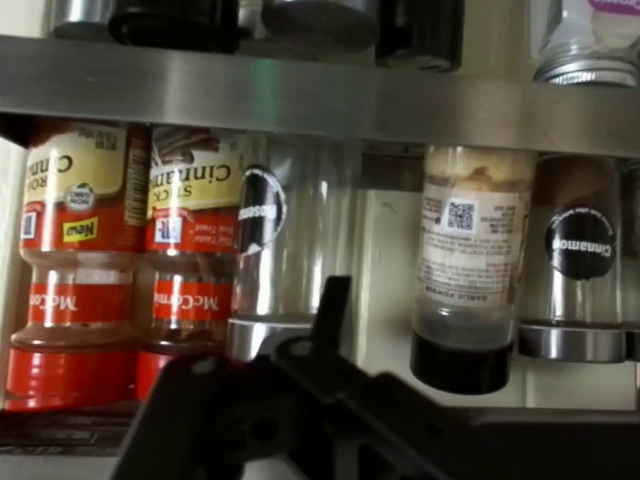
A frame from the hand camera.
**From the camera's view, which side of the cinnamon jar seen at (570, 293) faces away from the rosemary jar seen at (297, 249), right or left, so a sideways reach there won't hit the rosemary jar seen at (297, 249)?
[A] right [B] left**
[A]

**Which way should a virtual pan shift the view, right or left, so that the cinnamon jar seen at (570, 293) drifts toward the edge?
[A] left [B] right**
[A]

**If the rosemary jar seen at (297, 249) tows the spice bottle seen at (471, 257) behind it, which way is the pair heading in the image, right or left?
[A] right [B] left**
[B]

